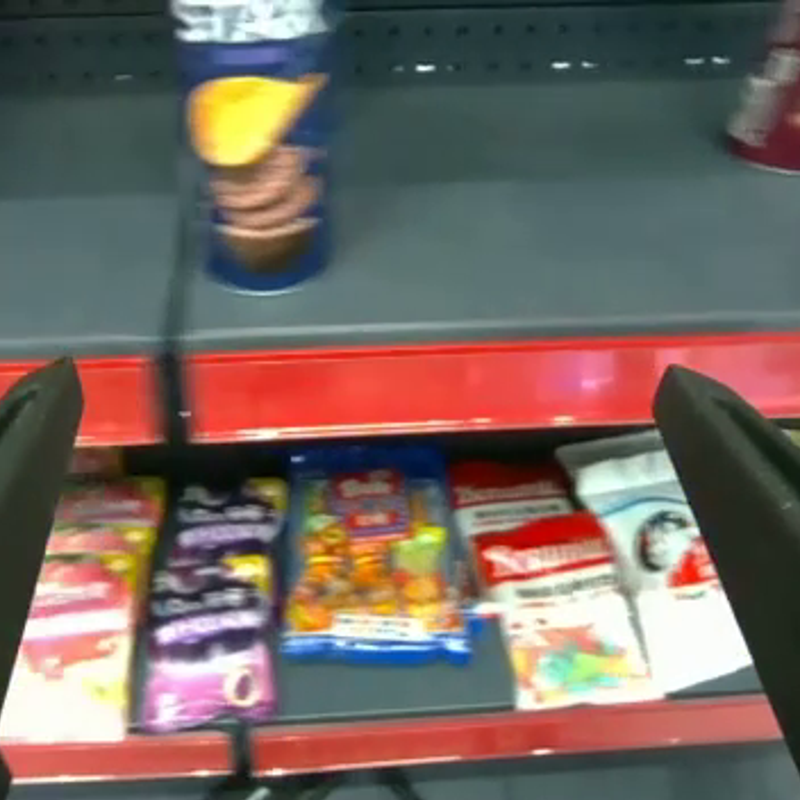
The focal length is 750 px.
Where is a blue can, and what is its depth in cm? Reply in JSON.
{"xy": [255, 57], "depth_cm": 28.4}
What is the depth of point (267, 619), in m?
0.680
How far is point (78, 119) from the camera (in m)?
0.506
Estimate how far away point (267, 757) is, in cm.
63.6
